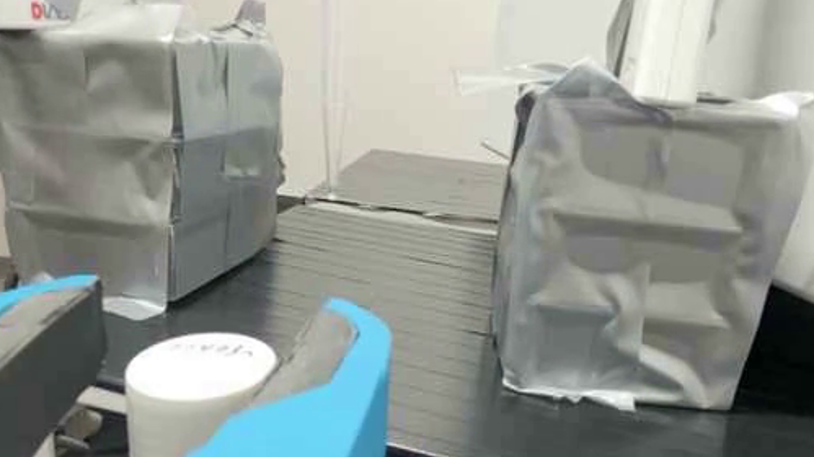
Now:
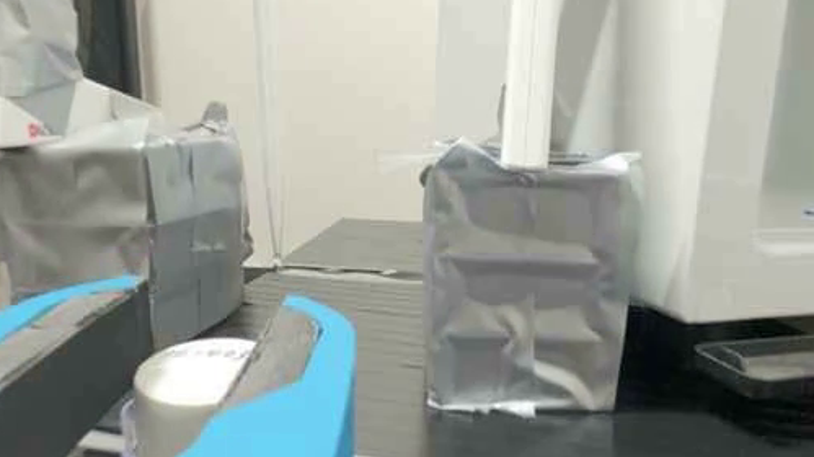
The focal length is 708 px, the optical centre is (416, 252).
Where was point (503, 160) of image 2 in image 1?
[637, 91]
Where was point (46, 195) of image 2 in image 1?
[50, 93]
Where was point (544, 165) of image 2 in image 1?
[690, 101]
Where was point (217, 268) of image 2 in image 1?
[250, 197]
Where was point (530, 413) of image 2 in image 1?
[629, 406]
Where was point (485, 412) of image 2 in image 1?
[573, 400]
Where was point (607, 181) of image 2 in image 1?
[768, 128]
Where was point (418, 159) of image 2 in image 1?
[506, 82]
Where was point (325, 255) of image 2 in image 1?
[359, 188]
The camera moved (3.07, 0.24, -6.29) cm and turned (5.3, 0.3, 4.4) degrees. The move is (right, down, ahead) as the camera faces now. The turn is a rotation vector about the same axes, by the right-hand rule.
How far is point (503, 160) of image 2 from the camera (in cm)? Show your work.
In image 1: (637, 91)
Lens distortion: small
Without the rotation = (637, 91) rotated by (-5.3, -0.3, -4.4) degrees = (619, 143)
Disparity in x = 619 - 503 = 116 px
Pixels from centre = 619 - 416 = 203 px
Depth = (focal length · move right - pixels from centre · move ahead) / disparity = (708 · 3.07 - 203 · (-6.29)) / 116 = (2173.56 - (-1276.87)) / 116 = 3450.43 / 116 = 29.7 cm
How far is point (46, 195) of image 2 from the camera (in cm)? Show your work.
In image 1: (50, 93)
Lens distortion: small
Without the rotation = (50, 93) rotated by (-5.3, -0.3, -4.4) degrees = (42, 188)
Disparity in y = 188 - 195 = -7 px, too small to triangulate
Depth ≈ 36.2 cm
